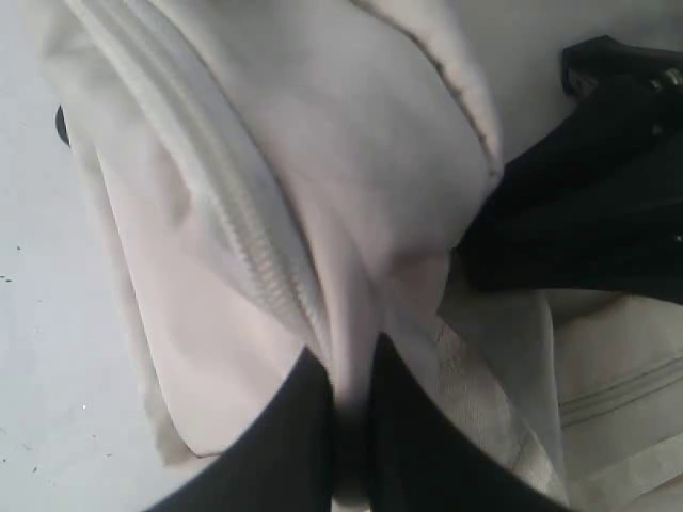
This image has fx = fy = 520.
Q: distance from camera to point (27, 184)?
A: 26.8 cm.
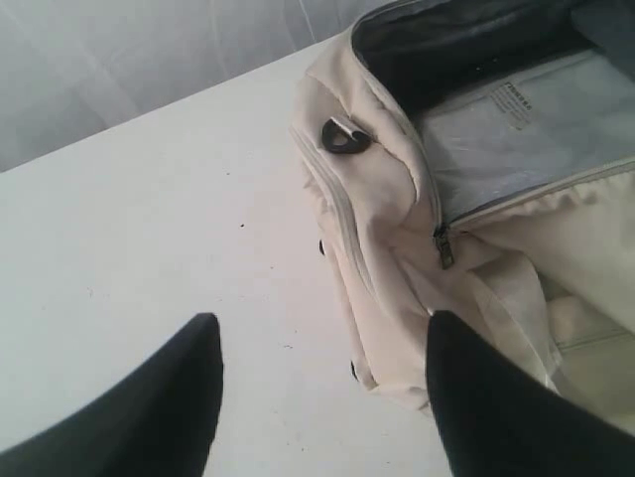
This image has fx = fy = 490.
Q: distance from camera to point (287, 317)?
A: 47.7 cm.
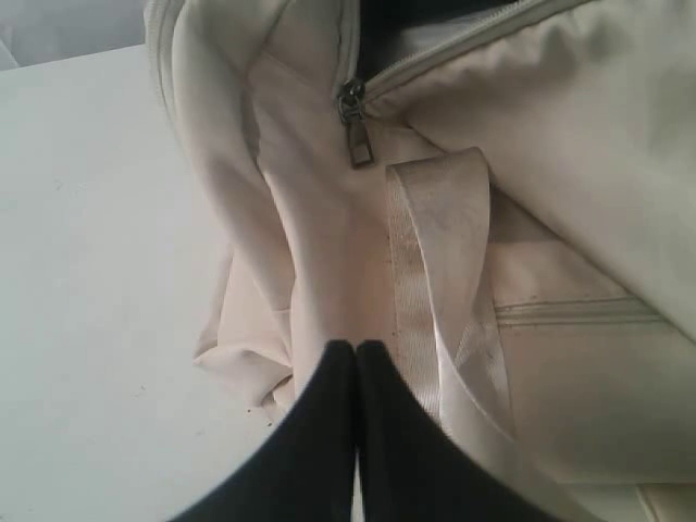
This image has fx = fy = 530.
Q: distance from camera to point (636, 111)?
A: 19.5 cm.
